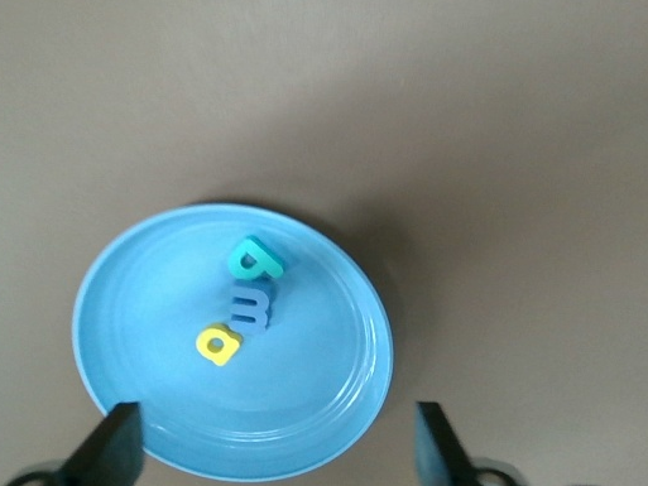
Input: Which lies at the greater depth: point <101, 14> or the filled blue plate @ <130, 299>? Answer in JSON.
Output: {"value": "filled blue plate @ <130, 299>"}
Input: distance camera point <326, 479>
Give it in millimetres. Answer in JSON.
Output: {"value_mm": 363}
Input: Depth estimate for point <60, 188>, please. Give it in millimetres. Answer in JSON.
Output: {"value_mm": 292}
